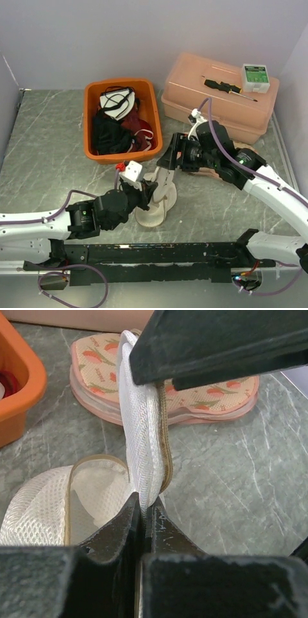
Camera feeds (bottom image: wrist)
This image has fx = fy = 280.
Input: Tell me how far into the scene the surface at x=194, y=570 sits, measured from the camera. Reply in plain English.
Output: The depth of the surface at x=194, y=570 is 33 millimeters.
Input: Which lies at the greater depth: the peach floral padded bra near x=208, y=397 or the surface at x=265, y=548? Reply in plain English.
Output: When the peach floral padded bra near x=208, y=397 and the surface at x=265, y=548 are compared by camera distance, the farther is the peach floral padded bra near x=208, y=397.
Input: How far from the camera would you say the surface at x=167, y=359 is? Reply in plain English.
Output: Looking through the camera, the surface at x=167, y=359 is about 102 millimeters away.
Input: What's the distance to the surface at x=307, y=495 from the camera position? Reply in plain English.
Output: From where the picture was taken, the surface at x=307, y=495 is about 438 millimeters away.
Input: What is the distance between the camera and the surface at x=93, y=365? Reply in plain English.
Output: The photo places the surface at x=93, y=365 at a depth of 406 millimeters.
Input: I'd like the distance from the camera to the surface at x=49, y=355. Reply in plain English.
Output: The range from the camera to the surface at x=49, y=355 is 440 millimeters.
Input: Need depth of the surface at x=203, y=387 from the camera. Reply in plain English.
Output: The camera sees the surface at x=203, y=387 at a depth of 450 millimeters.
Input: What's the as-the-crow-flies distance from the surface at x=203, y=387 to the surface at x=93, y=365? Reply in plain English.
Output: Going straight from the surface at x=203, y=387 to the surface at x=93, y=365 covers 175 millimeters.
